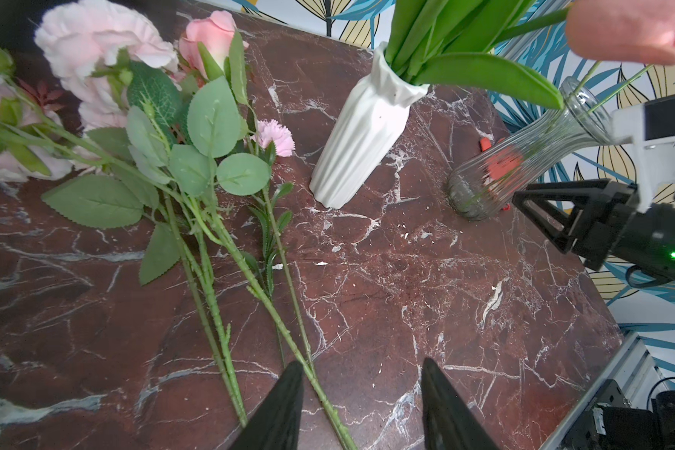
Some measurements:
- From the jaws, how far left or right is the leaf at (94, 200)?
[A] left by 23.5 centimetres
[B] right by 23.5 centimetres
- [A]
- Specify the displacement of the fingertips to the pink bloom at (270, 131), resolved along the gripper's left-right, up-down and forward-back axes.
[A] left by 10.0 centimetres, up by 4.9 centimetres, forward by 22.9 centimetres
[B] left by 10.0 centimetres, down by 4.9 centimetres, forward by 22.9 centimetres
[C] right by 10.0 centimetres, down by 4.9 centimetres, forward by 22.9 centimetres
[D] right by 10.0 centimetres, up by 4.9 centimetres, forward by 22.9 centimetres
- [A]
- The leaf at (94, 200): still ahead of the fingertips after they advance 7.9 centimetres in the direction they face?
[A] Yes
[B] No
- [A]
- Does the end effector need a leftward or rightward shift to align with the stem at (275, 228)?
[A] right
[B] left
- [B]
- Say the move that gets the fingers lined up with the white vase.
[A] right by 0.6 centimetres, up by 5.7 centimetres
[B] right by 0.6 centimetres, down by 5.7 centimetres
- [A]
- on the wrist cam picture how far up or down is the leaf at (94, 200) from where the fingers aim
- Up by 0.6 centimetres.
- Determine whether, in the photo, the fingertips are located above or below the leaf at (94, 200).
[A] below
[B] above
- [A]
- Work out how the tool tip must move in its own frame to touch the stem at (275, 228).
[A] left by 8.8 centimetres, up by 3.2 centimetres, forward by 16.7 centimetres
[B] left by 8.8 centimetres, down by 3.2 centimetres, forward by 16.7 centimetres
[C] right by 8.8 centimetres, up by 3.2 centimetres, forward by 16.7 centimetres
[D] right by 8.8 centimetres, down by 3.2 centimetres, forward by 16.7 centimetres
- [B]
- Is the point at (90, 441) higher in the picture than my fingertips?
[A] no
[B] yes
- [A]
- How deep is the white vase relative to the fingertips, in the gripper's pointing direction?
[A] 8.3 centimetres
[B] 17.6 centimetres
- [B]
